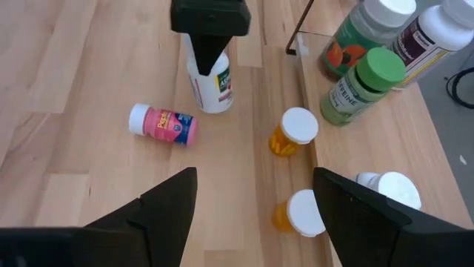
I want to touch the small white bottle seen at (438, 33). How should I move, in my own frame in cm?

22.5 cm right / 6.9 cm up / 20.5 cm forward

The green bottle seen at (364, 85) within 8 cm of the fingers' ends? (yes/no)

No

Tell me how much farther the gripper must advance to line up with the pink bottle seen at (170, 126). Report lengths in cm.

17.3 cm

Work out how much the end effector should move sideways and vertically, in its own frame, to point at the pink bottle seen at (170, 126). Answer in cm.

8.8 cm left / 3.4 cm down

